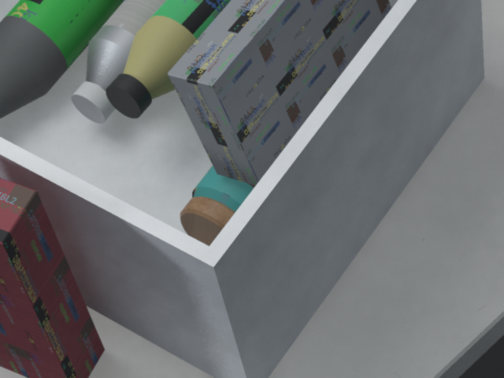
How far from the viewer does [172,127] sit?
4.236ft

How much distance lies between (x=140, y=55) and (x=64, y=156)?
0.384ft

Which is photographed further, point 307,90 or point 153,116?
point 153,116

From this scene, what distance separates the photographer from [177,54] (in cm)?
121.5

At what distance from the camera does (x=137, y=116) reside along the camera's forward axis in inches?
47.92

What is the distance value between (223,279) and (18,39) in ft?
1.064

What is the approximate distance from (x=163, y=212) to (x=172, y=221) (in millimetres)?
11

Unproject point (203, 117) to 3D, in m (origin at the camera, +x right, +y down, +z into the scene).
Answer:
(-0.031, -0.046, 1.134)

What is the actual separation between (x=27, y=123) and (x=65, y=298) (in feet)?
0.757

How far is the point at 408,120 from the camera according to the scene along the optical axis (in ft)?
3.900

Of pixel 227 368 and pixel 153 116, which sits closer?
pixel 227 368

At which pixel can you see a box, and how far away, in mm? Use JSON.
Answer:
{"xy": [267, 74], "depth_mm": 1136}

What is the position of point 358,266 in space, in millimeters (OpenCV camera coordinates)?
(73, 53, 1210)

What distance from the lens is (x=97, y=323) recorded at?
121.4 centimetres

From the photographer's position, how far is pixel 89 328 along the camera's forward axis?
116.6cm

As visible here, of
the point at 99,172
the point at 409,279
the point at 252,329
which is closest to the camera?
the point at 252,329

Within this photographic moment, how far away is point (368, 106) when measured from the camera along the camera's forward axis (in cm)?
111.9

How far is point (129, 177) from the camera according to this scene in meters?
1.272
